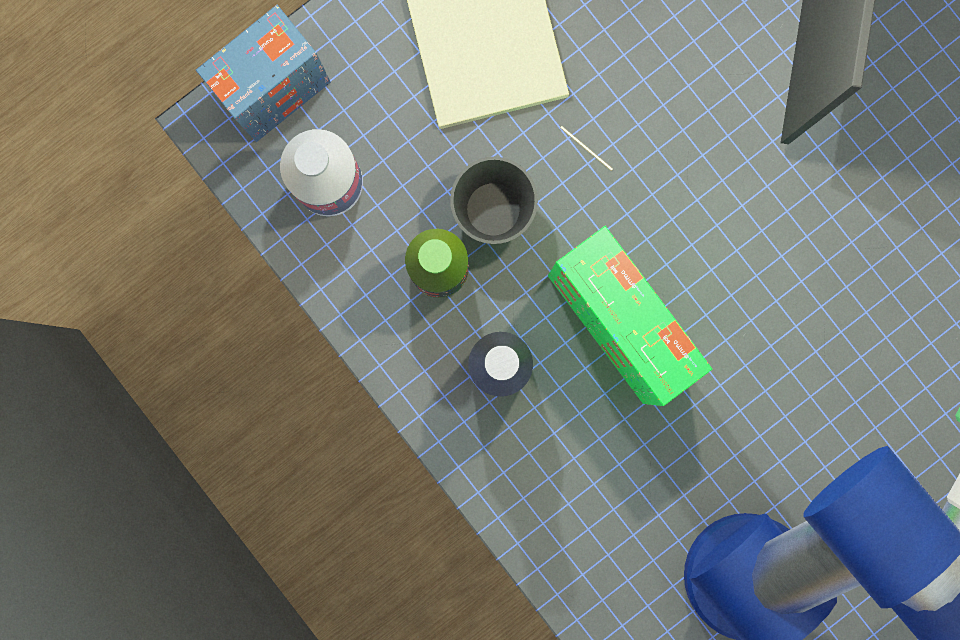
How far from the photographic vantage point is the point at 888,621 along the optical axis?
74.28 inches

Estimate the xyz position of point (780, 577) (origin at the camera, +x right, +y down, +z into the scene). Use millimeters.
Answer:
(267, 229, 1689)

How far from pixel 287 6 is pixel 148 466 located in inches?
28.56

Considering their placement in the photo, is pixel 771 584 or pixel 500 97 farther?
pixel 500 97

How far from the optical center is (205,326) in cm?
276.5

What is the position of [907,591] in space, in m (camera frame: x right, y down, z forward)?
(0.354, 0.225, 1.576)

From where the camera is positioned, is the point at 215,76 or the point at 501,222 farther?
the point at 501,222

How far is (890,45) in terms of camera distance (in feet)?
6.25

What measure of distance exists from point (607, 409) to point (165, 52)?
1.17 metres

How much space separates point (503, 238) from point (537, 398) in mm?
177

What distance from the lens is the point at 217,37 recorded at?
277.9cm

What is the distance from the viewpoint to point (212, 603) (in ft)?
7.41

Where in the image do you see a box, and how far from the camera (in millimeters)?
(265,73), 1733 millimeters

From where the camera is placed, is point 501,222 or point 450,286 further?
point 501,222

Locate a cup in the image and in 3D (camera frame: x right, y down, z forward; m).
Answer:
(494,200), at (0.014, -0.119, 1.897)

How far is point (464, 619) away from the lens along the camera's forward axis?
275.1cm

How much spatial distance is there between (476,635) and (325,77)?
1.14 meters

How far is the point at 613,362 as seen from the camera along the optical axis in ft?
6.16

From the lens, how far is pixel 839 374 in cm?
189.5
